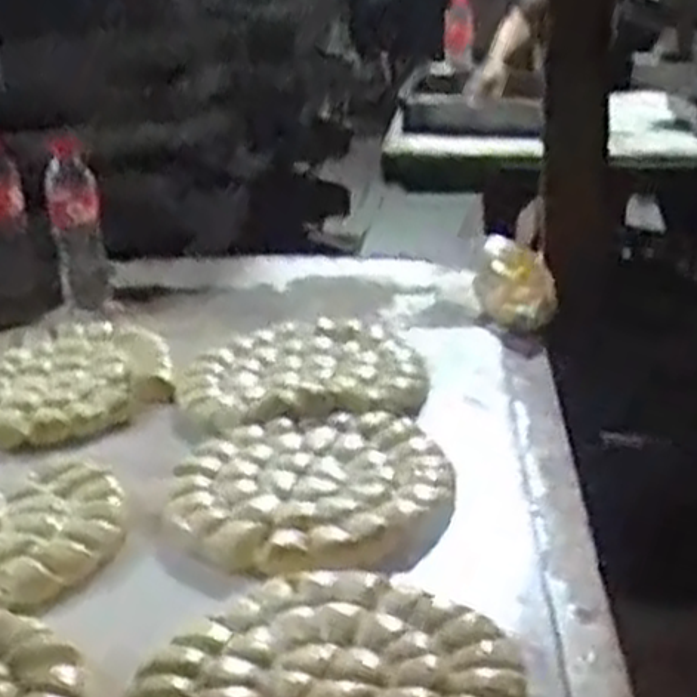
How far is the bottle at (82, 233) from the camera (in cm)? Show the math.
Edges: (62, 133), (88, 310)
True span ≈ 24.5 cm
Span in pixels = √((88 − 62)² + (310 − 133)²) = 179 px
Focal length ≈ 1170 px
Distance = focal length × true span / span in pixels = 1170 × 24.5 / 179 = 160.1 cm
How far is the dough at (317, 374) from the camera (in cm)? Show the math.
Edges: (174, 384), (425, 364)
True span ≈ 28.9 cm
Span in pixels = √((425 − 174)² + (384 − 364)²) = 252 px
Distance = focal length × true span / span in pixels = 1170 × 28.9 / 252 = 134.2 cm
